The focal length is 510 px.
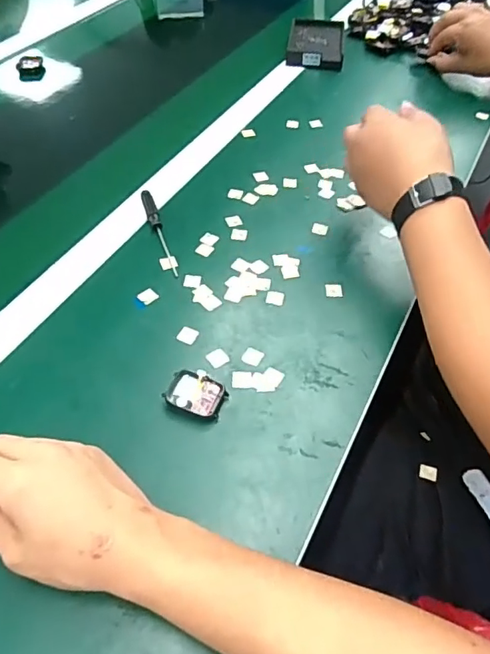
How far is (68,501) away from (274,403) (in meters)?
0.178

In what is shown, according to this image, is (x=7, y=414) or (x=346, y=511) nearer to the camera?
(x=7, y=414)

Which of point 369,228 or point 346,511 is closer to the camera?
point 346,511

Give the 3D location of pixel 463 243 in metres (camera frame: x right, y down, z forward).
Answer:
(0.173, -0.066, 0.402)

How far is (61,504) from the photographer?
1.012 feet

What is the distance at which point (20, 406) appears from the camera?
42.1 centimetres

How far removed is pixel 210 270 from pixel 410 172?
0.210m

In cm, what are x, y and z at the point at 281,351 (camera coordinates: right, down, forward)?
(3.3, 2.2, 45.5)

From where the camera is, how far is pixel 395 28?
0.842 m

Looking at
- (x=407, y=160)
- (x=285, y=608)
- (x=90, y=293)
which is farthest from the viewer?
(x=90, y=293)

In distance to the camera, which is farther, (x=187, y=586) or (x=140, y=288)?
(x=140, y=288)

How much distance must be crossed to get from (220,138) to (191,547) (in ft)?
1.729

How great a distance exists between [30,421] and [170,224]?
257 millimetres

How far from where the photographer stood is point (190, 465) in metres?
0.387

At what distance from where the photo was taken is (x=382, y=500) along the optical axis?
0.470 meters

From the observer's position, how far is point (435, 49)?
2.572 feet

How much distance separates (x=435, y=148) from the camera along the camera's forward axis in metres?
0.445

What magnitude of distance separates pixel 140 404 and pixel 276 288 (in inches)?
6.95

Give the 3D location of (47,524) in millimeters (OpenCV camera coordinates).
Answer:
(-118, 118, 304)

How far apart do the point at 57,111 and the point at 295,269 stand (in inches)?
54.44

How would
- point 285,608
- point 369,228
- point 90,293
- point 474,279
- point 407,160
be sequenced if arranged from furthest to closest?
point 369,228 → point 90,293 → point 407,160 → point 474,279 → point 285,608

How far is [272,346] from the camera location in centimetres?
45.9

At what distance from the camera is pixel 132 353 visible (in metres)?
0.456
